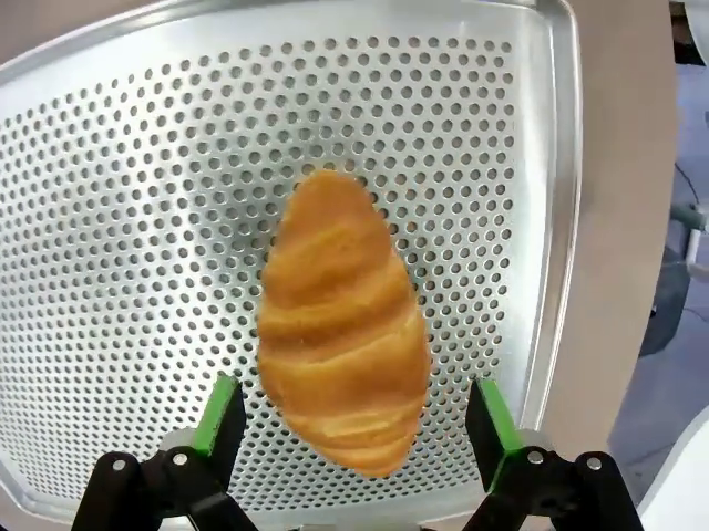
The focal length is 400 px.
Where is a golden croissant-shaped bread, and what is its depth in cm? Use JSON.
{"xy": [341, 333], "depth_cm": 13.4}
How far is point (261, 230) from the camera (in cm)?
16.1
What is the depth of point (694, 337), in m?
1.384
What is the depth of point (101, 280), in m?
0.161
